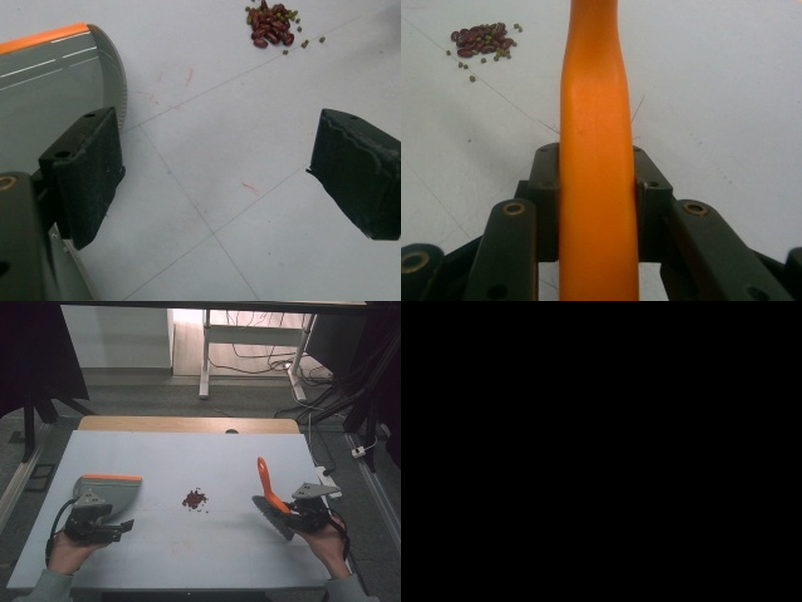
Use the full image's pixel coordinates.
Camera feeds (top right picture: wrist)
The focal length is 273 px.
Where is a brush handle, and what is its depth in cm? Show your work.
Position in the image: (598, 125)
Endpoints: (559, 150), (632, 150)
Size in the image = 632 − 559 = 73 px
Physical size ≈ 2.3 cm
Distance = focal length × physical size / size in the image = 273 × 2.3 / 73 = 8.6 cm
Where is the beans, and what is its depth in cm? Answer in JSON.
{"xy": [483, 39], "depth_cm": 26.9}
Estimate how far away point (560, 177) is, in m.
0.08
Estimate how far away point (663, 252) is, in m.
0.08
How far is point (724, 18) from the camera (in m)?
0.28
